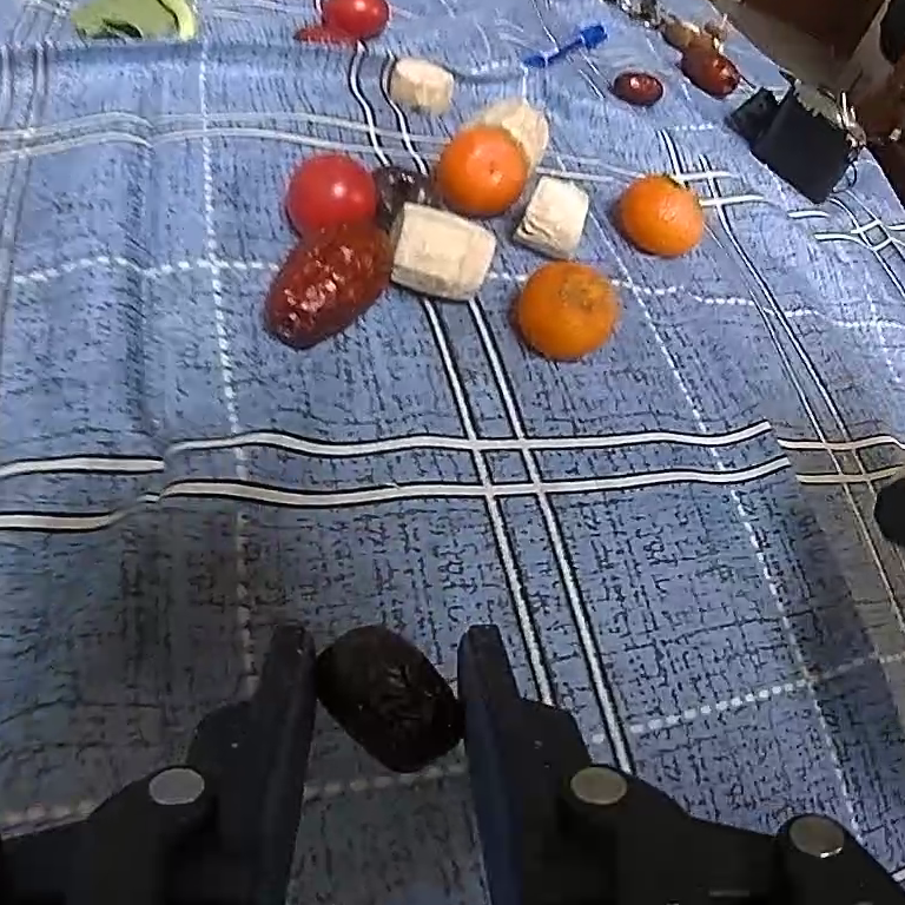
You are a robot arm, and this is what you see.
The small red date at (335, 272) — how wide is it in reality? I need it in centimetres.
roughly 2.7 centimetres
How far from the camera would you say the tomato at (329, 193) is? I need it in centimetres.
Around 21.5 centimetres.
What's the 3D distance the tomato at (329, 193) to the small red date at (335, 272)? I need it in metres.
I'd say 0.035 metres.
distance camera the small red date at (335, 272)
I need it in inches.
Around 7.8 inches.
